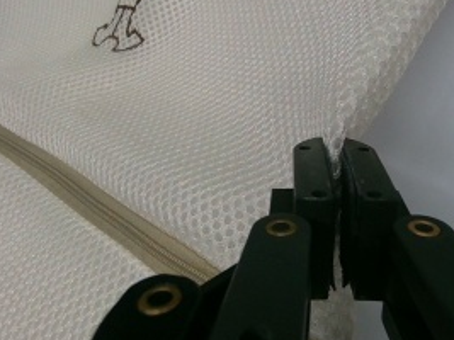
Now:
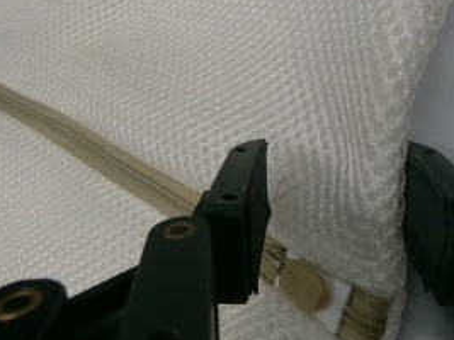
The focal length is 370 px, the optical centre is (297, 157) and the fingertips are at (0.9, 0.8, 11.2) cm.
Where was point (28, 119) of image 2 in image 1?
[18, 157]
